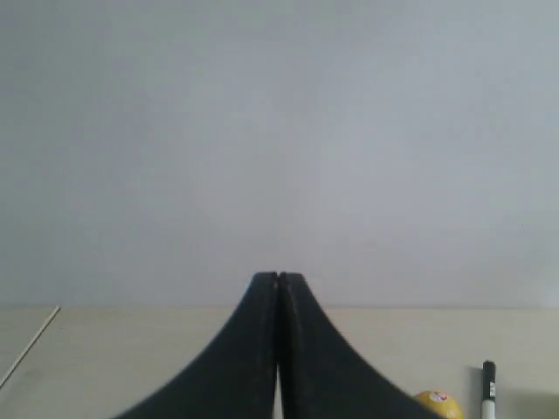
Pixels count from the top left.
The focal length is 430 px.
Q: How far back from the lens is the point at (22, 344)?
A: ~654 mm
Q: Please tell me the depth of the point at (154, 76) as seen from the camera.
A: ~594 mm
Q: Between the point at (113, 85) and the point at (172, 32), how far is it?
A: ~112 mm
Q: farther from camera: the point at (113, 85) or the point at (48, 305)?
A: the point at (48, 305)
Q: Give me the depth of the point at (172, 346).
A: ~652 mm
Q: How much distance lies between the point at (384, 350) and the point at (154, 76), point to point?
A: ~517 mm
Q: How much is the distance from the point at (48, 305) to the point at (22, 344)?
A: ~93 mm
